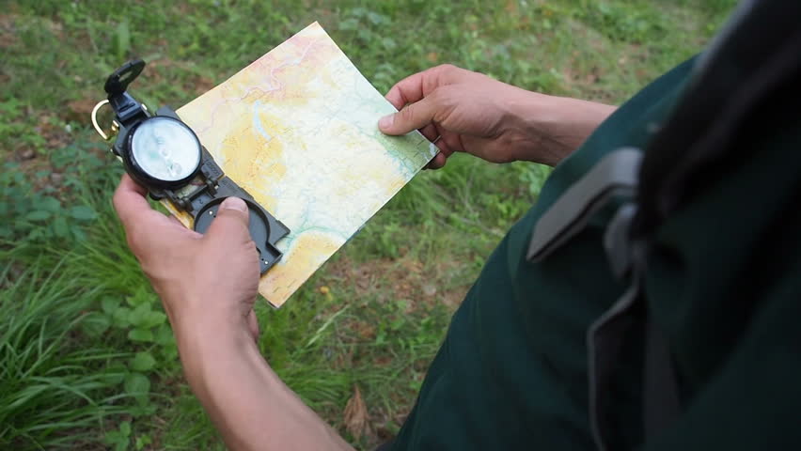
* **the compass @ (179, 163) major axis length:** 0.147 meters.
* **the compass glass lens @ (165, 148) grip opening:** 0.044 meters.
* **camera-to-compass glass lens @ (165, 148) distance:** 0.466 meters.
